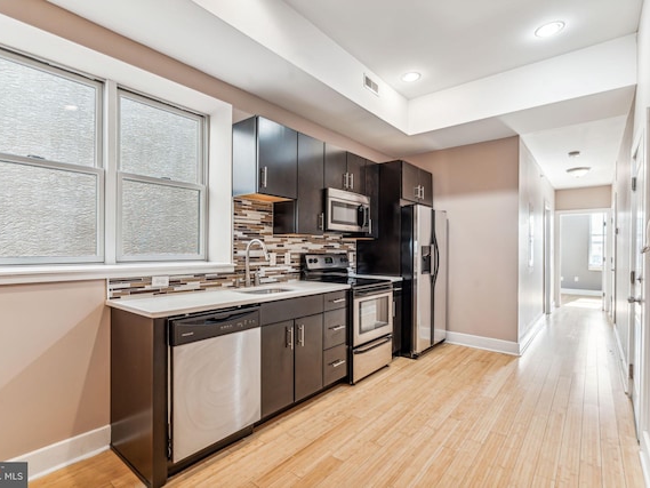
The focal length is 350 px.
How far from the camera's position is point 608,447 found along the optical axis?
228 cm

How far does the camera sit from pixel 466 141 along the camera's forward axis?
4.39 m

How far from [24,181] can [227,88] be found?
5.19 ft

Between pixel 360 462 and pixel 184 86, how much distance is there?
278cm

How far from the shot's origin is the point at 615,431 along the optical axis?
2.49 m

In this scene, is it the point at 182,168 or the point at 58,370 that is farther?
the point at 182,168

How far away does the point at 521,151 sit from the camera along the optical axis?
4.35 metres

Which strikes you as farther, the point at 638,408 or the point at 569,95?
the point at 569,95

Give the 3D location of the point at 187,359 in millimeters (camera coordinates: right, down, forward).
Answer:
(-755, 635, 1915)

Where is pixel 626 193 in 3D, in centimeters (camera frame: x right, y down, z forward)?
(318, -53, 383)

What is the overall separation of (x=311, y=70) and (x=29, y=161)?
6.48ft

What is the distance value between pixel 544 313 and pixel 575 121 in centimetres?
416

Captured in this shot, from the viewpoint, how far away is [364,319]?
3377 millimetres

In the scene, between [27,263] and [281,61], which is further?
[281,61]

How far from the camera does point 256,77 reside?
2748mm

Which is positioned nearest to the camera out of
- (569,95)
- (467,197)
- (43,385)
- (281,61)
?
(43,385)

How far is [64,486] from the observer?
181 cm

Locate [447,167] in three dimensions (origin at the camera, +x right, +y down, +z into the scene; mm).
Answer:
(1613, -1013, 4726)

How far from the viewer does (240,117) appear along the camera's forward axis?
9.82ft

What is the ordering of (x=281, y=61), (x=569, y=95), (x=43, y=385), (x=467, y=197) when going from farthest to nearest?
(x=467, y=197), (x=569, y=95), (x=281, y=61), (x=43, y=385)

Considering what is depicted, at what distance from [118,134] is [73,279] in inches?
42.3

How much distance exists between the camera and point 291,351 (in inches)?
103

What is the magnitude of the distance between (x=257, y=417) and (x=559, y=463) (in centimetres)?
183
